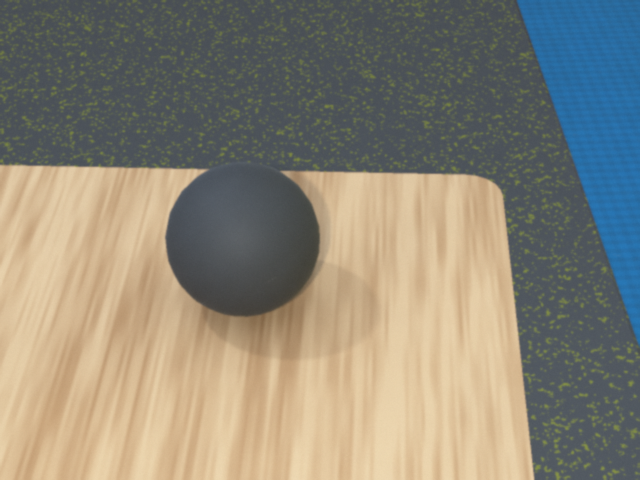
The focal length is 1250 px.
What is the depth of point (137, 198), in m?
0.529
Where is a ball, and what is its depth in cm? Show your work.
Position in the image: (242, 239)
Endpoints: (165, 239), (319, 239)
Span in the image = 319 - 165 = 154 px
Real span: about 5.5 cm
Depth = focal length * real span / span in the image = 1250 * 5.5 / 154 = 44.6 cm
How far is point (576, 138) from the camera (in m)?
2.063
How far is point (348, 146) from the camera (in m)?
0.559
